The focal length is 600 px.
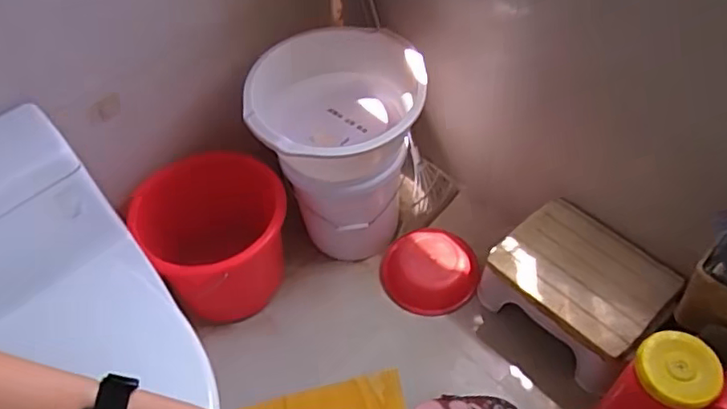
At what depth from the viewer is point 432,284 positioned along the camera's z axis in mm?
1527

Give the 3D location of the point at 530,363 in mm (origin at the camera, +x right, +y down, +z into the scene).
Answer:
(398, 381, 1439)

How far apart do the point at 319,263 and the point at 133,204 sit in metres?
0.504

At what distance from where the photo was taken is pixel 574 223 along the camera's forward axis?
1404 mm

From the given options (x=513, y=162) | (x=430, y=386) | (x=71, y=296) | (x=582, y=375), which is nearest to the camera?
(x=71, y=296)

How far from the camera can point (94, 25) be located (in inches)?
46.76

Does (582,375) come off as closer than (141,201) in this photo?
Yes

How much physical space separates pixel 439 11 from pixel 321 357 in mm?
971

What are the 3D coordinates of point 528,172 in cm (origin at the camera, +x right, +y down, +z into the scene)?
(48.9, -9.4, 178.7)

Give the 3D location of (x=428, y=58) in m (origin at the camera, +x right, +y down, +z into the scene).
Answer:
(0.186, -0.420, 1.735)

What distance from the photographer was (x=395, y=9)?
1662 millimetres

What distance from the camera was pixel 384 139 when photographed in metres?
1.244

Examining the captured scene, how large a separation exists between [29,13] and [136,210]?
0.577 meters

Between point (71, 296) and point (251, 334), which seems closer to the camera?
point (71, 296)

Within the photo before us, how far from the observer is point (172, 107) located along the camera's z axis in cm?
137.6

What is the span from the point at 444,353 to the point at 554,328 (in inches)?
11.14

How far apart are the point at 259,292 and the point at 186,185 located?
33.8 cm

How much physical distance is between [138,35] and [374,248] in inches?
30.73

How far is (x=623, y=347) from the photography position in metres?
1.245

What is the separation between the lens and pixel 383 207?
1.515 metres

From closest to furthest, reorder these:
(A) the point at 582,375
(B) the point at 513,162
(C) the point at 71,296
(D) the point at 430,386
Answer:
1. (C) the point at 71,296
2. (A) the point at 582,375
3. (D) the point at 430,386
4. (B) the point at 513,162

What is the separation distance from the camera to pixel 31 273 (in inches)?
43.07

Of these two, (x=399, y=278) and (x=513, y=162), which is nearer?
(x=399, y=278)
